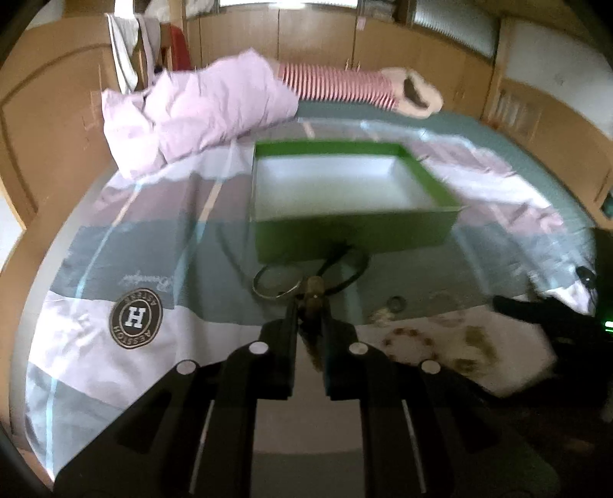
**the depth at the point at column 345, row 85? A rough figure will do.**
830 mm.

**Calculate the distance from the point at column 121, row 331 to the point at column 271, row 181. A rough figure will do.**
332 mm.

**between the point at column 121, row 331 and the point at column 202, row 146 which is further from camera**
The point at column 202, row 146.

**Out of the point at column 122, row 135 and the point at column 503, row 183, which is closer in?**
The point at column 122, row 135.

**Find the depth of the point at column 132, row 114. A rough figure will do.**
376 mm.

**how far away is the point at column 271, row 181 from the camera in this shot
A rough figure will do.**
402 mm.

